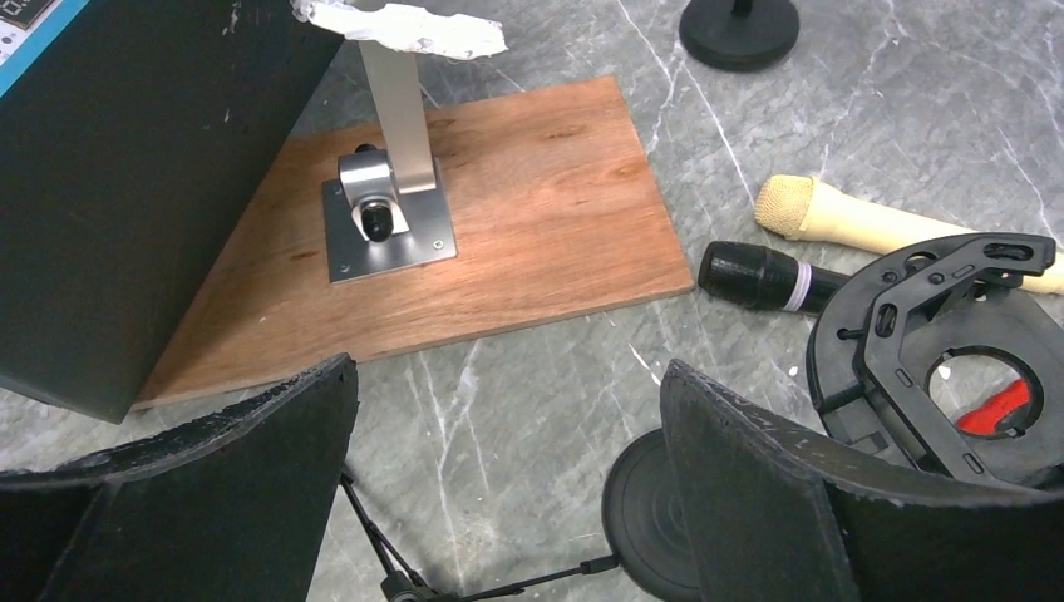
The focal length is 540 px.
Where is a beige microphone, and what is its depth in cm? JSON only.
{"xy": [803, 210], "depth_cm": 39.4}
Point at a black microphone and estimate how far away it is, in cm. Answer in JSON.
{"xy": [752, 275], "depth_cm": 37.9}
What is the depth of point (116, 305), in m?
0.283
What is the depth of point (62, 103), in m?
0.176
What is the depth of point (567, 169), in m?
0.453
